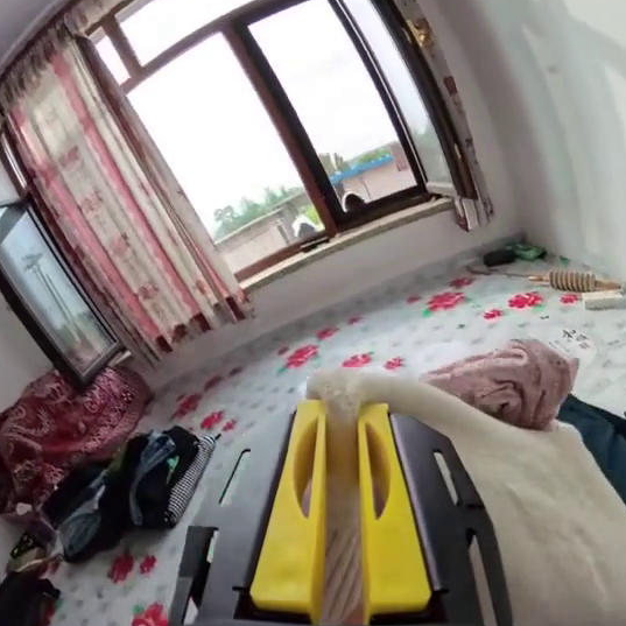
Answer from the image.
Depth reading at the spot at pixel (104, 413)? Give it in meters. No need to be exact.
1.9
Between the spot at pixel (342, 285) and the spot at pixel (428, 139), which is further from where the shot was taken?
spot at pixel (342, 285)
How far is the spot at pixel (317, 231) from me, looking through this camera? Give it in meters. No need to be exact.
2.2
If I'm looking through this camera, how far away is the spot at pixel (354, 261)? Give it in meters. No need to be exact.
2.0
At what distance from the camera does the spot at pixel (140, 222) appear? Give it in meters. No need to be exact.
1.9
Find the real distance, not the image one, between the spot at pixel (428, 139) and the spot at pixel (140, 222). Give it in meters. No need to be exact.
1.7
